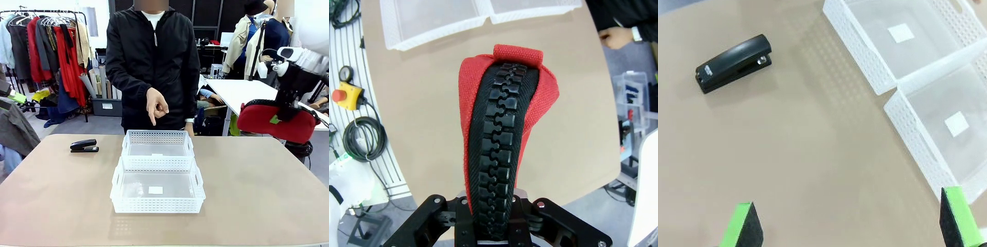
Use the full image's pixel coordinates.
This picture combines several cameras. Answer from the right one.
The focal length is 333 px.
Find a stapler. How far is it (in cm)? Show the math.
Pixel: (734, 63)
Edges: (696, 80), (770, 47)
Span in pixels = √((770 - 696)² + (80 - 47)²) = 81 px
Physical span ≈ 11.7 cm
Distance = focal length × physical span / span in pixels = 333 × 11.7 / 81 = 48.1 cm
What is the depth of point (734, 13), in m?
0.546
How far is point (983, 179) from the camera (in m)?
0.506
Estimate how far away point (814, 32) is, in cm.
57.7
